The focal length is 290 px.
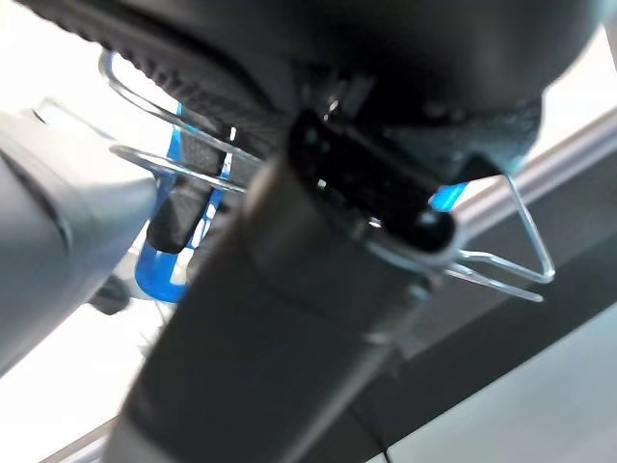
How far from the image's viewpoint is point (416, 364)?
45.1 centimetres

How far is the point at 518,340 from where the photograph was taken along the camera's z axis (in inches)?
18.12

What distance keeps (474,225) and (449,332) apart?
167 millimetres

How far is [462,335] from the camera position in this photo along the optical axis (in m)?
0.447

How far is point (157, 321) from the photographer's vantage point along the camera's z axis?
1.594ft

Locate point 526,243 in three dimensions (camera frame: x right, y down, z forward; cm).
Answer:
(31.9, -0.3, 42.5)

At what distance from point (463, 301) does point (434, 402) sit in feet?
0.585

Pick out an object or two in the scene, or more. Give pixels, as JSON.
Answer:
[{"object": "metal handle", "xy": [501, 263]}]

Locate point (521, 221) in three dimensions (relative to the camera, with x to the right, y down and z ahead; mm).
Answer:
(303, -35, 415)

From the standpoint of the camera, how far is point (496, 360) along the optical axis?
46.4 cm

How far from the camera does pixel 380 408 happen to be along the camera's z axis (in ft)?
1.516

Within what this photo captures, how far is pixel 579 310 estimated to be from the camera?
0.460m

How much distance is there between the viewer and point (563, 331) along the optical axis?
0.464 m

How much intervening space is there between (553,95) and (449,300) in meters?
0.407
